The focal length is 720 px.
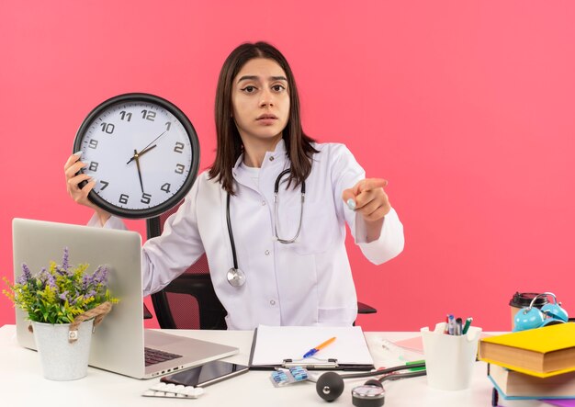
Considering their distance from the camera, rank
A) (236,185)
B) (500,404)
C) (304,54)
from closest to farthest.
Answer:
(500,404)
(236,185)
(304,54)

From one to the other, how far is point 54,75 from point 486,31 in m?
2.06

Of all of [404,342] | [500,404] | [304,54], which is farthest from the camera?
[304,54]

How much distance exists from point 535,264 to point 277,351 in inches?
86.9

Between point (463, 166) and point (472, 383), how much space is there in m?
2.14

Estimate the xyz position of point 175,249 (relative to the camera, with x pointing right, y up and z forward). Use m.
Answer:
(-0.35, -0.15, 2.28)

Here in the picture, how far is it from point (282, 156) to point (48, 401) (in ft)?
3.84

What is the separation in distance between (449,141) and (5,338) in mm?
2283

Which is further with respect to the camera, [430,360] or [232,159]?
[232,159]

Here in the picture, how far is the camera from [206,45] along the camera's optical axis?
344 centimetres

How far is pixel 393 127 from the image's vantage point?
11.2ft

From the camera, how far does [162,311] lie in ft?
8.00

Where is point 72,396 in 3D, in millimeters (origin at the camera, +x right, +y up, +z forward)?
(-404, -362, 1350)

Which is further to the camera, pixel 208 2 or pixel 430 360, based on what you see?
pixel 208 2

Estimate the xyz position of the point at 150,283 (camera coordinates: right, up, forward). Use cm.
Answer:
(-42, -24, 219)

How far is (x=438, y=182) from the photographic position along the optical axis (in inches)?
135

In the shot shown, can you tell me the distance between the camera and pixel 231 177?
7.54ft

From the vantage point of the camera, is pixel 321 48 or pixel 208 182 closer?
pixel 208 182

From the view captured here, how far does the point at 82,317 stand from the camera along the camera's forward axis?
4.64 ft

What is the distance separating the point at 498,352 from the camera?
49.4 inches

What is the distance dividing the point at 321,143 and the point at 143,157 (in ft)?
2.27

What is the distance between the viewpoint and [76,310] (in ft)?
4.59

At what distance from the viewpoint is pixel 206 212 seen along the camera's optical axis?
2275 millimetres
